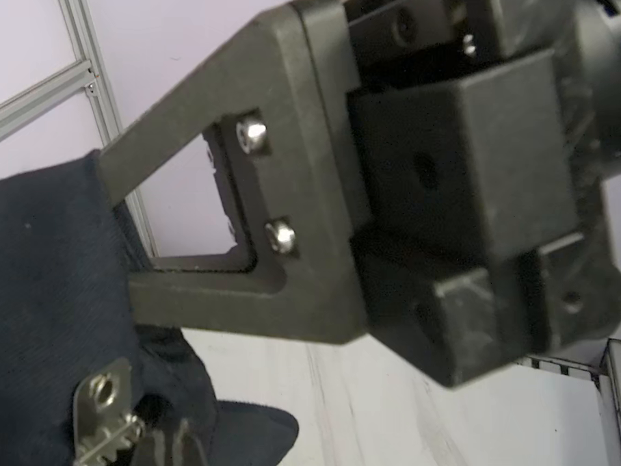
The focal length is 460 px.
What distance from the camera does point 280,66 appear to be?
0.089 m

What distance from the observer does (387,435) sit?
0.634 meters

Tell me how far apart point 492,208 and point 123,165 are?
68 mm

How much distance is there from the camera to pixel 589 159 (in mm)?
84

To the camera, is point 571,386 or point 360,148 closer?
point 360,148

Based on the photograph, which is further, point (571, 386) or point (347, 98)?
point (571, 386)

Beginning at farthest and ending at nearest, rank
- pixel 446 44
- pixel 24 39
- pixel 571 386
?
pixel 571 386 > pixel 24 39 > pixel 446 44

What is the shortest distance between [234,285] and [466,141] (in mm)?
54

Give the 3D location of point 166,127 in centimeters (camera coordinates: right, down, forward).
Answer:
(-3.0, -2.1, 9.2)

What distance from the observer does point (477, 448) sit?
62.6 cm

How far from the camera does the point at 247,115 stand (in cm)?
9.4

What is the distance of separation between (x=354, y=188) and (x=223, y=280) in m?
0.035

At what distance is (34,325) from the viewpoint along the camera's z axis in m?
0.088

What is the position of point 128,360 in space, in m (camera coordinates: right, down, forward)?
(-0.041, 0.028, 0.100)

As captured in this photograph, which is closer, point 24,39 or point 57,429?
point 57,429

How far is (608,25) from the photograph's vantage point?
11.6cm

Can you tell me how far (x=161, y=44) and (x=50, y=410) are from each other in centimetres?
66.9

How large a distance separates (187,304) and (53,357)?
0.101 ft

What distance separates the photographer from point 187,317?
10.3 centimetres

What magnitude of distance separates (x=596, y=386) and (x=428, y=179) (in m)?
0.716

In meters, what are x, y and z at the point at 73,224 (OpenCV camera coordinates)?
(-0.051, -0.002, 0.091)

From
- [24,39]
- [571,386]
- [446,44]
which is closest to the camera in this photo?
[446,44]

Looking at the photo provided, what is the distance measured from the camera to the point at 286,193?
0.319 feet
